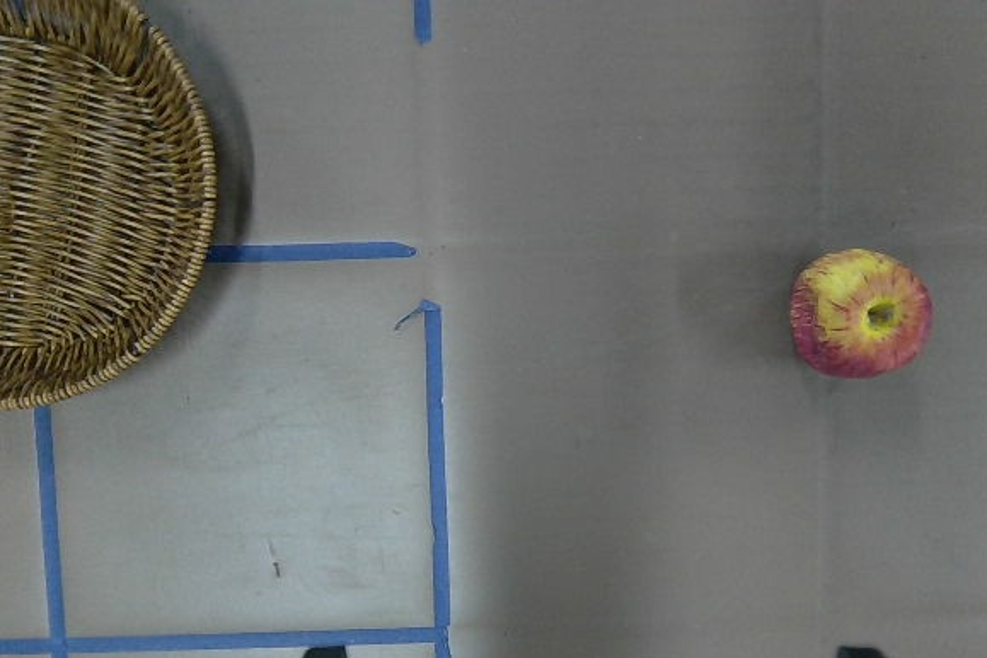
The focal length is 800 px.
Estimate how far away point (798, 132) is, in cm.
47.2
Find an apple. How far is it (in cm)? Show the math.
Position in the image: (861, 311)
Endpoints: (860, 249), (860, 377)
Size in the image = 377 - 249 = 128 px
Real size ≈ 6.9 cm
Distance from the camera = focal length × real size / size in the image = 800 × 6.9 / 128 = 43.1 cm
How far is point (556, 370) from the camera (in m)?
0.485
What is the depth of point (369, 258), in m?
0.475
